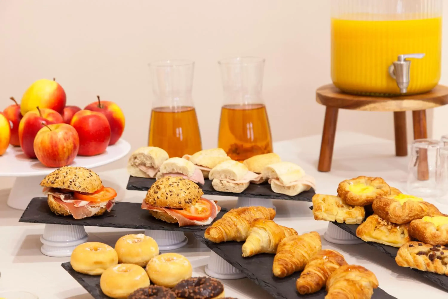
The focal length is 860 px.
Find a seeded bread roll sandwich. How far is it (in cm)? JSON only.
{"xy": [179, 202], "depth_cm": 134.7}
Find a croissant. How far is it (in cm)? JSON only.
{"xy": [236, 223], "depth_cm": 128.3}
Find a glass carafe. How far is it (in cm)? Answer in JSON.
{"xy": [243, 109], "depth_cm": 168.5}
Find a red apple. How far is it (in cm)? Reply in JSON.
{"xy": [35, 127], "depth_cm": 160.5}
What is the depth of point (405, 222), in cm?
129.0
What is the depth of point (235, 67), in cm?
170.2
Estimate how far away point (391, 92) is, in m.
1.704
